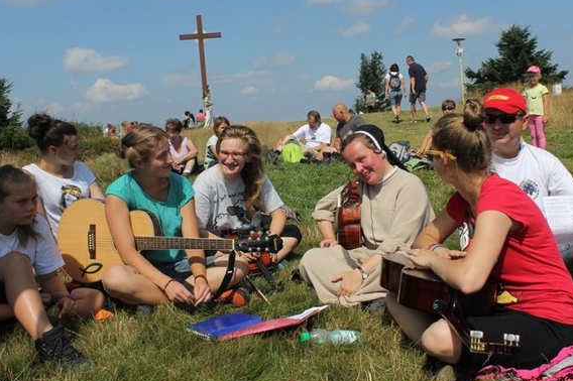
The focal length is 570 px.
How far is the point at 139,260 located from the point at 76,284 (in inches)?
33.4

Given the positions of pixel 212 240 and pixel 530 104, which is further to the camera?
pixel 530 104

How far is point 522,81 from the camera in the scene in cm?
3367

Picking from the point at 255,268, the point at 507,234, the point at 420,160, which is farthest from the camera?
the point at 420,160

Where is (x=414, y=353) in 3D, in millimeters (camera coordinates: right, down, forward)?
(698, 891, 3091)

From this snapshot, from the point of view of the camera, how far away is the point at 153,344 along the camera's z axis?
3.34m

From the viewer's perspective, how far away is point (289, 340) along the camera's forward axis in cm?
330

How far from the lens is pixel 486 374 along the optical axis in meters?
2.78

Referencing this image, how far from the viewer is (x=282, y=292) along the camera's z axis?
4.37m

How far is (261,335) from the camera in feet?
10.9

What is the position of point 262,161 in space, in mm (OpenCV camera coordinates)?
(-214, -261, 5151)

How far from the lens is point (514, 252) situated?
2.74 m

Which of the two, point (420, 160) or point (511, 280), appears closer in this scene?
point (511, 280)

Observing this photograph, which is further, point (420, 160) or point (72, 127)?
point (420, 160)

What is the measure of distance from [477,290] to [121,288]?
2376mm

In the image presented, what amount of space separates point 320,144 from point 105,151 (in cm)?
1115

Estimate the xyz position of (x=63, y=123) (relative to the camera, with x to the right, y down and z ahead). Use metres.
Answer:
(-2.09, -0.63, 5.37)

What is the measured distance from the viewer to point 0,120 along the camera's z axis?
21939mm

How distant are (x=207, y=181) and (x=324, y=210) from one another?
40.3 inches

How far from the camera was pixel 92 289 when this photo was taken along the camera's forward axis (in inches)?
157

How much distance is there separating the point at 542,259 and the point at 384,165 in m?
1.63

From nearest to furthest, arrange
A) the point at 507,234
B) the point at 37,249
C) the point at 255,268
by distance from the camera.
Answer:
the point at 507,234 → the point at 37,249 → the point at 255,268

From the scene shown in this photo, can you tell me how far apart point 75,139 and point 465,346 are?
4093mm
